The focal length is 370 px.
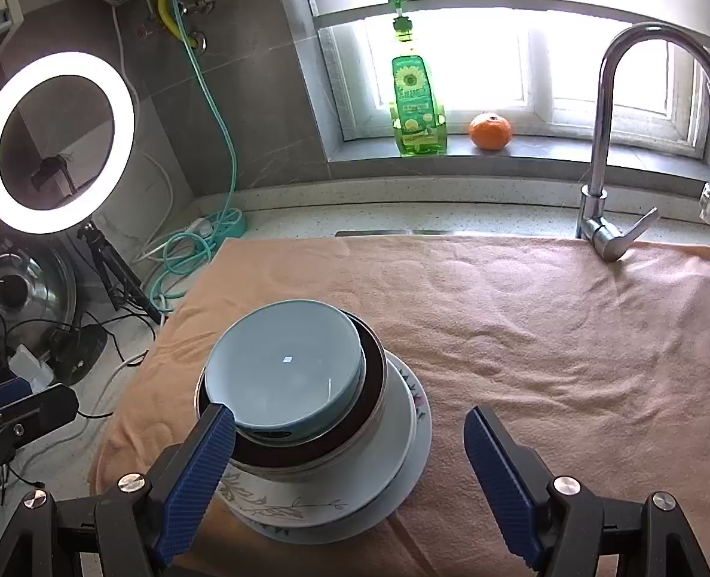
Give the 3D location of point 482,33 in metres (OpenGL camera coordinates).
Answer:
(0.236, 0.476, -0.535)

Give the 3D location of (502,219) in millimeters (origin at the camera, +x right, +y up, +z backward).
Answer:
(245, 117, -572)

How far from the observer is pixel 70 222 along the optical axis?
0.42m

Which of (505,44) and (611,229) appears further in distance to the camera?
(505,44)

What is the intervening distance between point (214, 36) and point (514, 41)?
54.4 cm

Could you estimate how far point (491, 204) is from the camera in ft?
2.01

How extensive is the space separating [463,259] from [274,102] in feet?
1.43

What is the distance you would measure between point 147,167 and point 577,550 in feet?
2.74

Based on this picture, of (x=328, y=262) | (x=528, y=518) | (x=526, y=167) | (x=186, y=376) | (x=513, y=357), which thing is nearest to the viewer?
(x=528, y=518)

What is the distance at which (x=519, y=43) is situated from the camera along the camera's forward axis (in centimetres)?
52.0

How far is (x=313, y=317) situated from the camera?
27.0 cm

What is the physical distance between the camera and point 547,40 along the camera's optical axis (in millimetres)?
488

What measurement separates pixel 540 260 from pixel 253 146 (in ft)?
1.83

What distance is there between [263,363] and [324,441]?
76mm

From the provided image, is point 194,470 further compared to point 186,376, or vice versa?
point 186,376

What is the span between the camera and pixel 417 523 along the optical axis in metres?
0.24

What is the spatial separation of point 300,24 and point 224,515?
2.308ft

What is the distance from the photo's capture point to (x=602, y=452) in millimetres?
242

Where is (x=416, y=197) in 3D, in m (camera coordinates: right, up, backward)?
(0.112, 0.166, -0.651)

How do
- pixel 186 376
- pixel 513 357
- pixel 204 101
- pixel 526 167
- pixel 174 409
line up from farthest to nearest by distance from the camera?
pixel 204 101 → pixel 526 167 → pixel 186 376 → pixel 174 409 → pixel 513 357

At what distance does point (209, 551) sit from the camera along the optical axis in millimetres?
252

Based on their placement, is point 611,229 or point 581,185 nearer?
point 611,229

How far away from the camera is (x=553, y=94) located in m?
0.56
